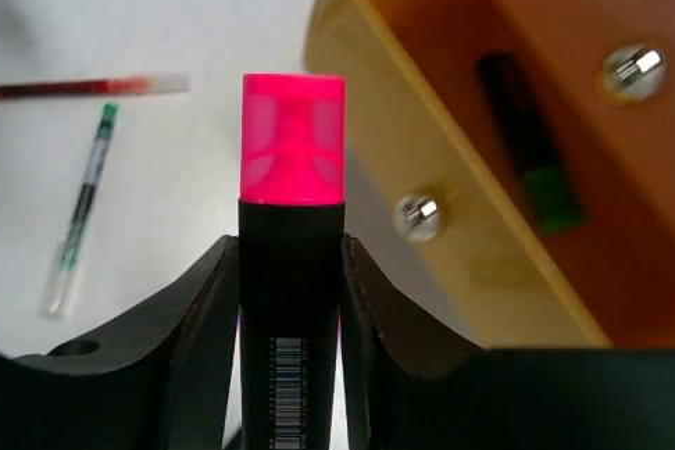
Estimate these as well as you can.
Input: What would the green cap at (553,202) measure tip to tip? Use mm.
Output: 33 mm
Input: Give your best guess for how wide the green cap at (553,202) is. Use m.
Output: 0.022 m
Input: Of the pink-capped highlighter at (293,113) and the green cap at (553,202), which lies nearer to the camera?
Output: the pink-capped highlighter
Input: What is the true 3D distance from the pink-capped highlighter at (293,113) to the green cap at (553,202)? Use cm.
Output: 18.5 cm
